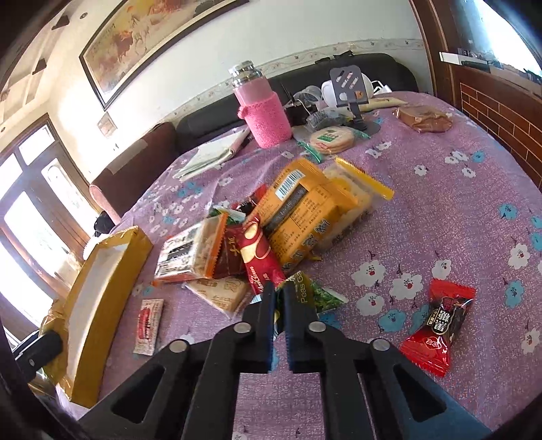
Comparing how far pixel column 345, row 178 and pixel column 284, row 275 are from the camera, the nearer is pixel column 284, row 275.
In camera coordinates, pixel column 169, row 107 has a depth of 150 cm.
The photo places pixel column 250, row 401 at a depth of 11 cm.
